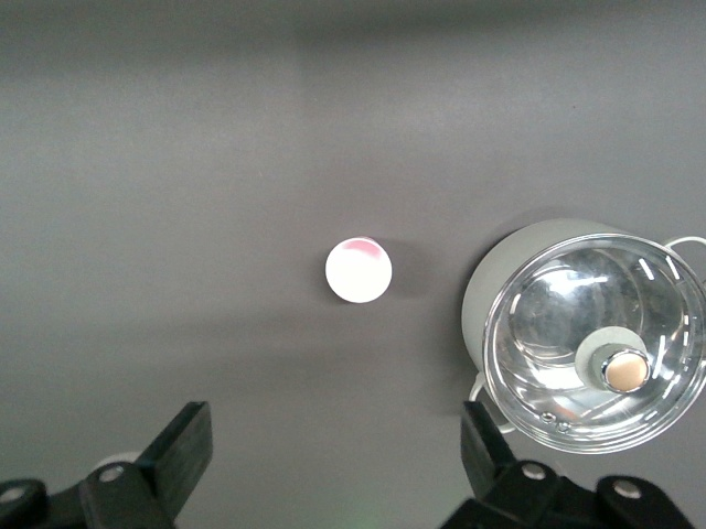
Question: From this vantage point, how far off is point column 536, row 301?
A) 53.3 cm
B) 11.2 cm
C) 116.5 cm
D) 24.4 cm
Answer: A)

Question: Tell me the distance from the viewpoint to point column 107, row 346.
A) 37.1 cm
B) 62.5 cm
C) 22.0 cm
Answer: B)

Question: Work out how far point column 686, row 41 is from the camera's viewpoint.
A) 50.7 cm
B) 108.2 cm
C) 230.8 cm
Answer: A)

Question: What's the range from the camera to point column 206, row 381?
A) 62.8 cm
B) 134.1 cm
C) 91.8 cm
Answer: A)

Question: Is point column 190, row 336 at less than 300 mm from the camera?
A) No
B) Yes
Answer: A)

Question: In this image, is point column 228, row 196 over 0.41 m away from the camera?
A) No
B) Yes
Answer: B)

